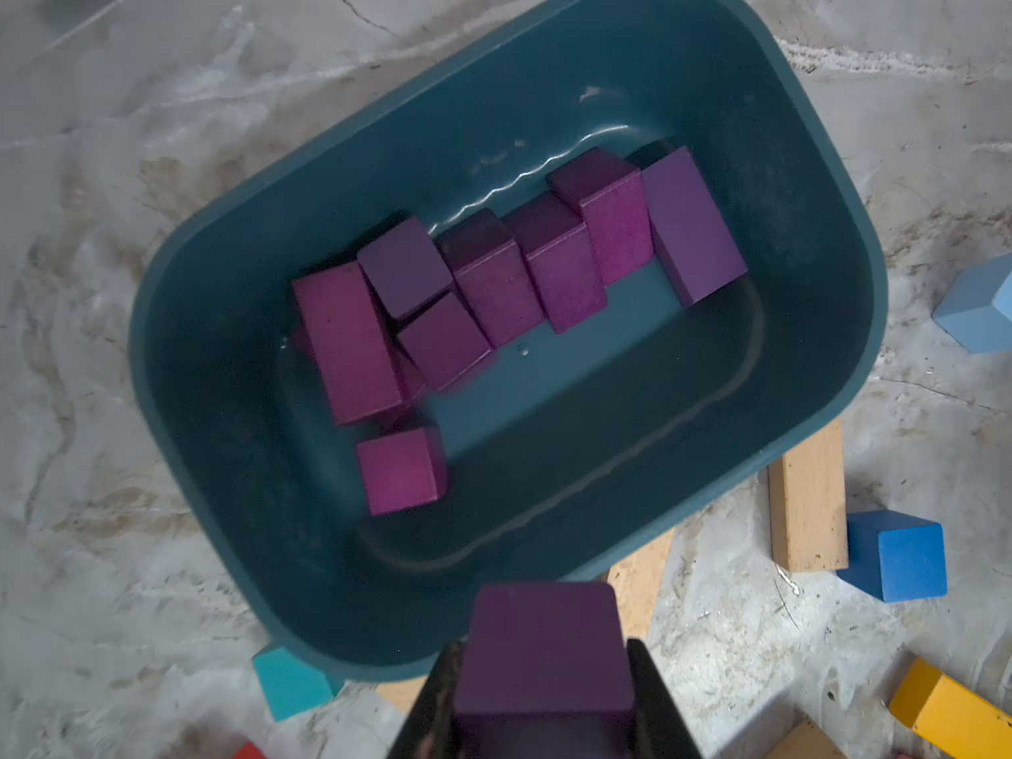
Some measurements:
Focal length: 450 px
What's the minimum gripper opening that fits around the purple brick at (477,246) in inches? The span of the purple brick at (477,246) from edge to edge is 1.1 in.
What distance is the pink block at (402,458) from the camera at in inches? The depth of the pink block at (402,458) is 7.2 in.
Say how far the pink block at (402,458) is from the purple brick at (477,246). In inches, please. In the real scene, the pink block at (402,458) and the purple brick at (477,246) are separated by 3.4 in, point to point.
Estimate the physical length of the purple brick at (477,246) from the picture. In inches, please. End to end, the purple brick at (477,246) spans about 2.1 in.
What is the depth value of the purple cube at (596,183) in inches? The depth of the purple cube at (596,183) is 7.3 in.
